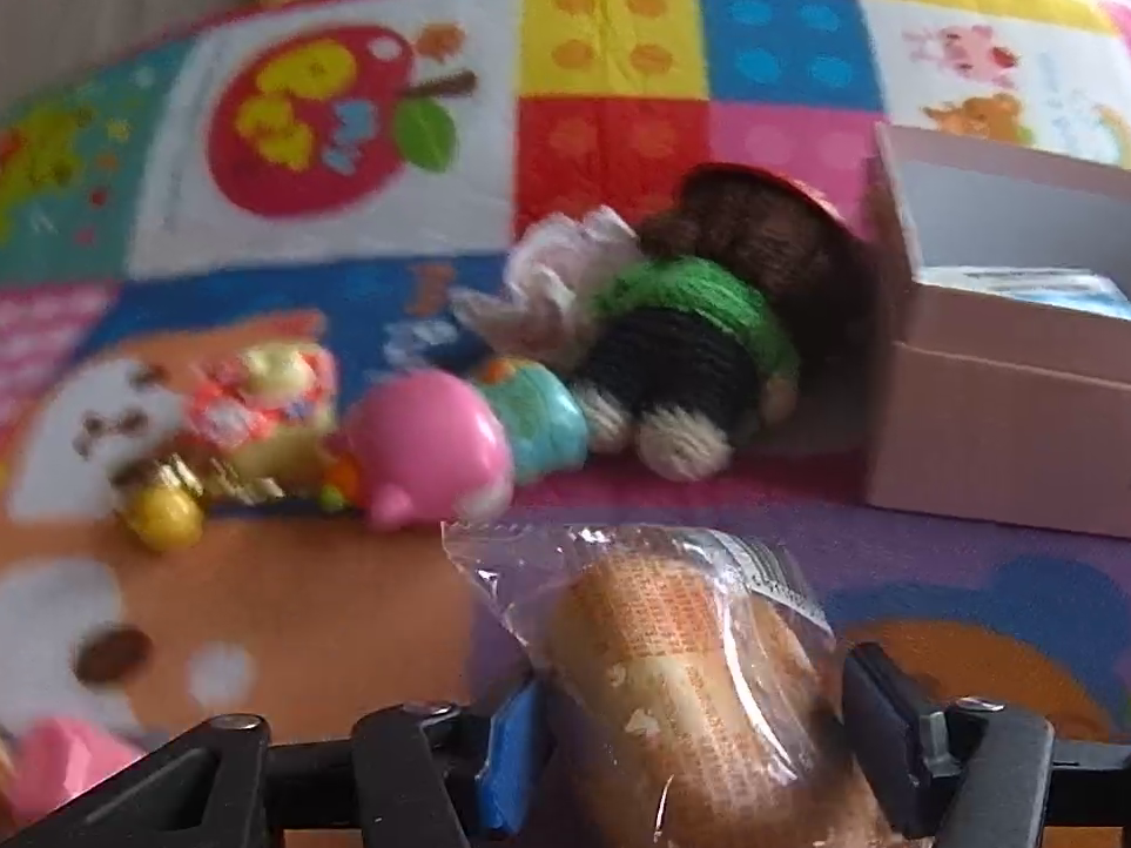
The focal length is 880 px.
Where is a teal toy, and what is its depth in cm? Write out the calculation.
Pixel: (538, 410)
Edge pixels: (515, 362), (560, 470)
Size in the image = √((560 - 515)² + (470 - 362)²) = 117 px
True size ≈ 3.2 cm
Distance from the camera = focal length · true size / size in the image = 880 · 3.2 / 117 = 24.1 cm
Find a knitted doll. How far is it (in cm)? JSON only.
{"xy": [697, 316], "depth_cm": 25.6}
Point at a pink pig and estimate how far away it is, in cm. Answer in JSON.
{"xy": [438, 445], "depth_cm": 21.3}
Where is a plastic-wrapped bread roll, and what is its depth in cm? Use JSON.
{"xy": [697, 680], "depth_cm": 12.1}
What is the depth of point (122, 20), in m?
0.882
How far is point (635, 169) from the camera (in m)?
0.420
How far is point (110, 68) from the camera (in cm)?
41.6
